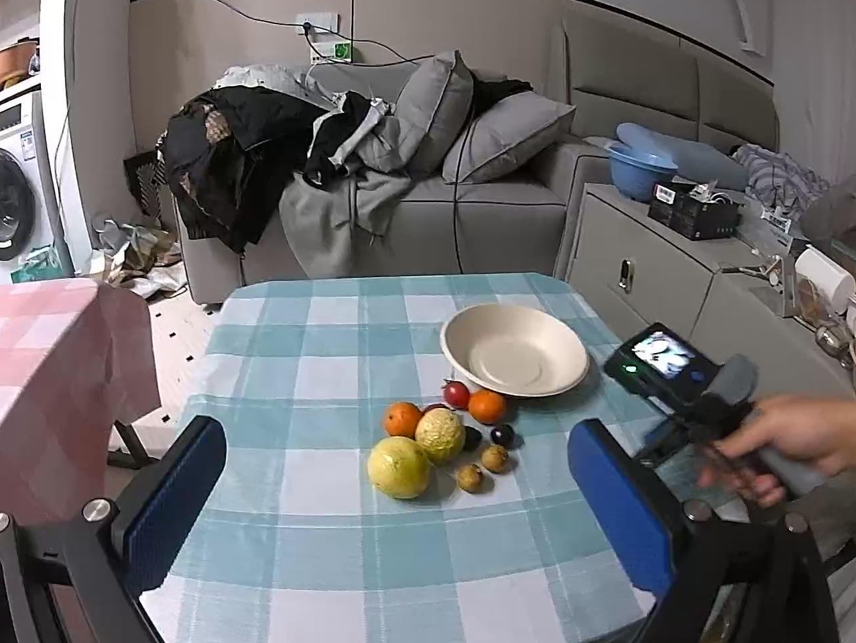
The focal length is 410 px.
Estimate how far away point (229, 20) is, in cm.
141.0
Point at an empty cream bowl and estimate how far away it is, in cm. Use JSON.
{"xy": [516, 358], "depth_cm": 52.3}
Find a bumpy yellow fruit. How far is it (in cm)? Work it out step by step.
Location: (441, 435)
Edges: (427, 411), (453, 458)
Apparent span = sqrt((453 - 427)**2 + (458 - 411)**2) = 54 px
Actual span ~ 5.1 cm
Distance from the camera = focal length * actual span / apparent span = 410 * 5.1 / 54 = 38.7 cm
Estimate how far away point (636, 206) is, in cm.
75.5
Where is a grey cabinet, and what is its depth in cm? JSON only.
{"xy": [669, 273], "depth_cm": 63.7}
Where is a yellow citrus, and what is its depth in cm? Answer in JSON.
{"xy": [399, 468], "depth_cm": 32.7}
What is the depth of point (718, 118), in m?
1.78
